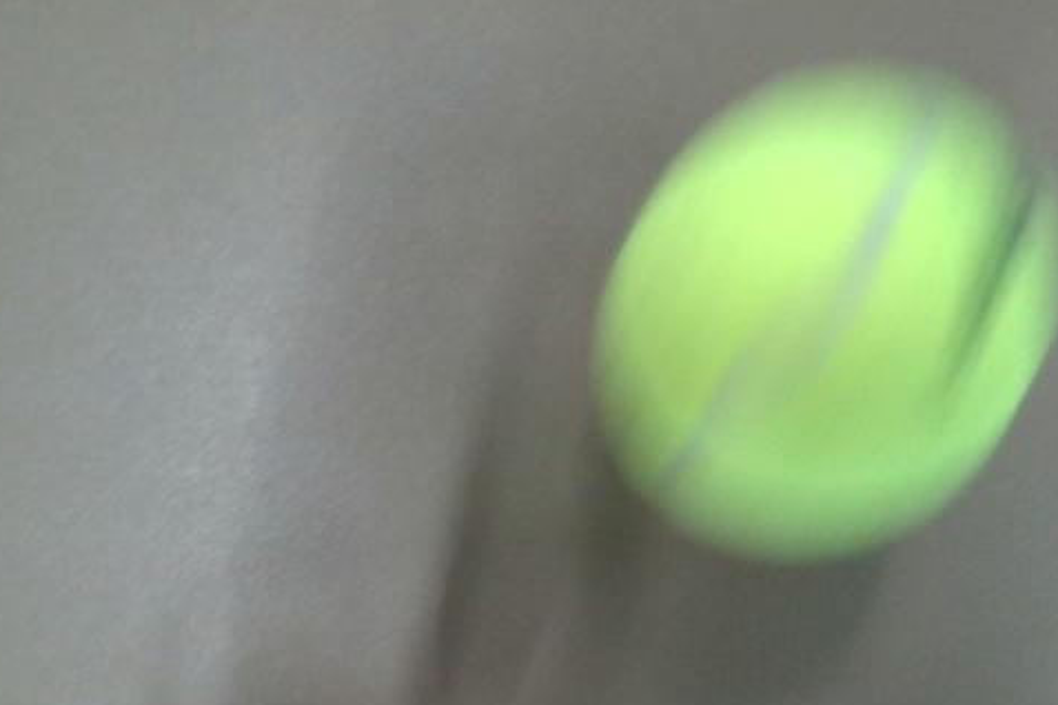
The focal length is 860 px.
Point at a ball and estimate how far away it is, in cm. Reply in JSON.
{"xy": [835, 293], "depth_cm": 14.7}
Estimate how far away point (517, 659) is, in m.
0.167
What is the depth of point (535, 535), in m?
0.165
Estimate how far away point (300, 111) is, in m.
0.157
